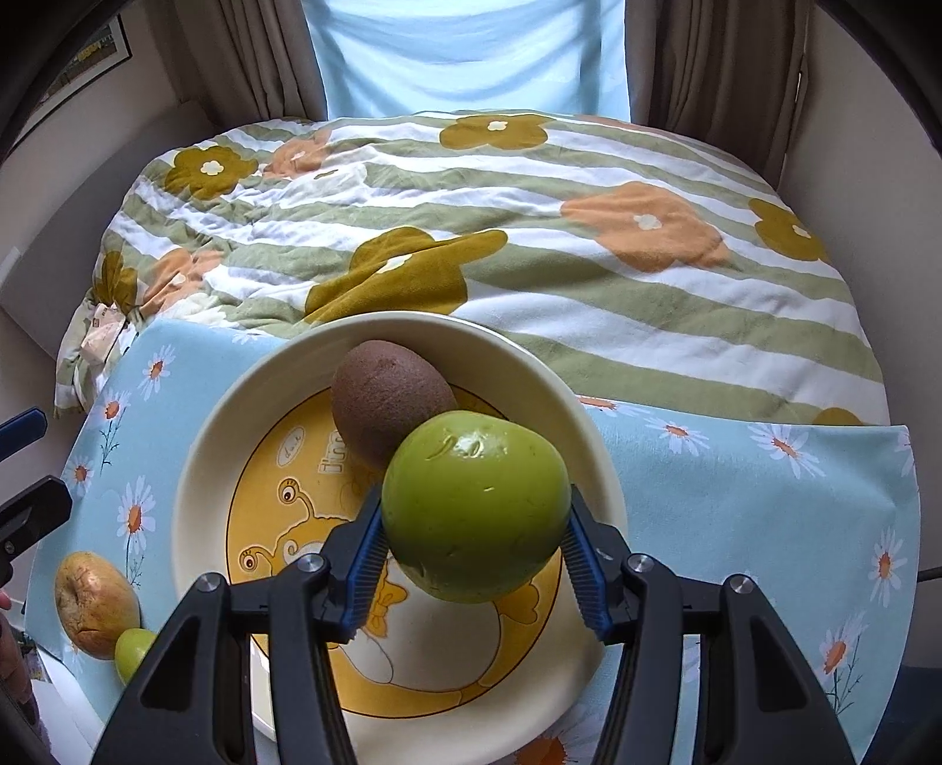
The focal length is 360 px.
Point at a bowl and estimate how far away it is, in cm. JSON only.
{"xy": [436, 681], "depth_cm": 11.2}
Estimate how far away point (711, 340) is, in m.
0.384
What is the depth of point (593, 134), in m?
0.636
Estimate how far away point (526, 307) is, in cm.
42.6
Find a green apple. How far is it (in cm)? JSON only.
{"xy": [476, 489], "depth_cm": 8.3}
